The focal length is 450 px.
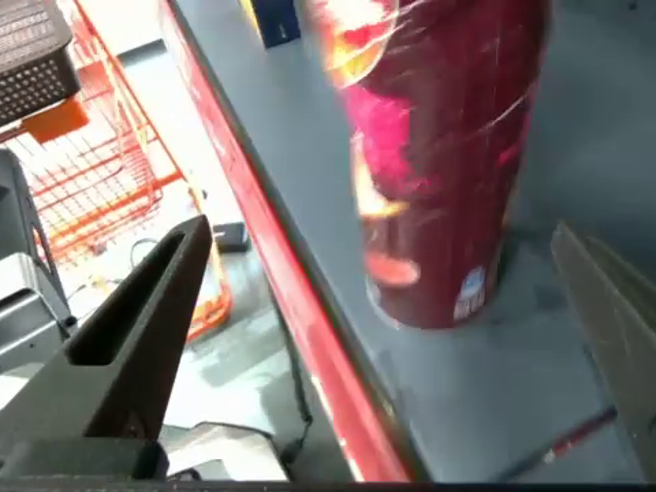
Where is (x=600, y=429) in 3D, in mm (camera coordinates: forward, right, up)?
(190, 120, -81)

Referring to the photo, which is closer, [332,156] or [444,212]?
[444,212]

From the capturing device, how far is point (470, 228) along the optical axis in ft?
0.586

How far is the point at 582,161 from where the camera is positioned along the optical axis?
27.7 cm

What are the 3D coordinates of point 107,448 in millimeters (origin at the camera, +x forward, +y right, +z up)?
(64, -31, -28)

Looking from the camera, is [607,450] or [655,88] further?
[655,88]

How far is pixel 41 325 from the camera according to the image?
0.422 meters

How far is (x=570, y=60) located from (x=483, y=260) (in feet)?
0.785

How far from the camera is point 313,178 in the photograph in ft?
1.015

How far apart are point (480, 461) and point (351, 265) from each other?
12.2 cm

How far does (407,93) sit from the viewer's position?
0.446 feet

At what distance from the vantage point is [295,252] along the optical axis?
0.920ft

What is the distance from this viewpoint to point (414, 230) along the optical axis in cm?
18.1

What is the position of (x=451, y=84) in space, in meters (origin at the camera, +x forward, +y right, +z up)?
(0.130, 0.037, 0.048)

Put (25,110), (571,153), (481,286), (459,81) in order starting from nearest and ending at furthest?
(459,81)
(481,286)
(571,153)
(25,110)

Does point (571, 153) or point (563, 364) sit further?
point (571, 153)

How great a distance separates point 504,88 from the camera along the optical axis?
133 mm

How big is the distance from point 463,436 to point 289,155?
0.717 feet

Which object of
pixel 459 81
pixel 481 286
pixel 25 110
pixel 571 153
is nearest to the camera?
pixel 459 81

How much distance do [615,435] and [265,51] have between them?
1.303ft

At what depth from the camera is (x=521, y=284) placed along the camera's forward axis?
237 mm

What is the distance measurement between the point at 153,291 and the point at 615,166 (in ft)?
0.937

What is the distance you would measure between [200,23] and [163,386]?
474mm
